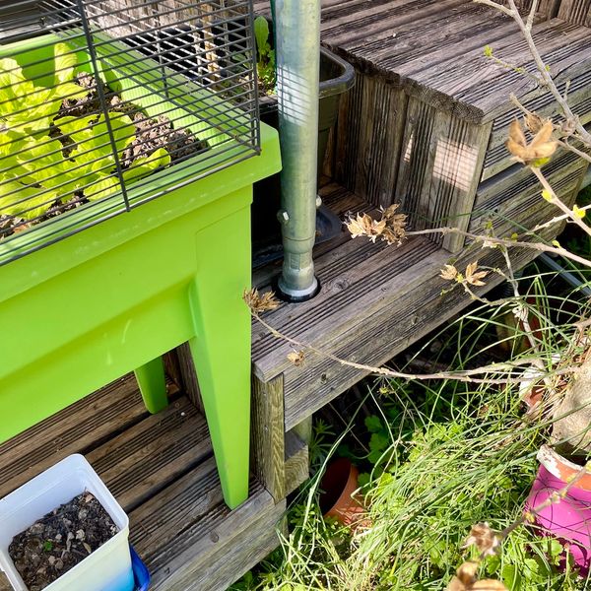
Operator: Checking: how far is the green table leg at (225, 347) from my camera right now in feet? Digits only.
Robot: 5.4
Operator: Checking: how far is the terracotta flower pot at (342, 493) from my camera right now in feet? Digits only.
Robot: 7.0
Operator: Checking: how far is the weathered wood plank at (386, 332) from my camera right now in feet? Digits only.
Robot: 6.4
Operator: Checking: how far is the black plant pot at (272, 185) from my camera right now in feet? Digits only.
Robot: 5.9
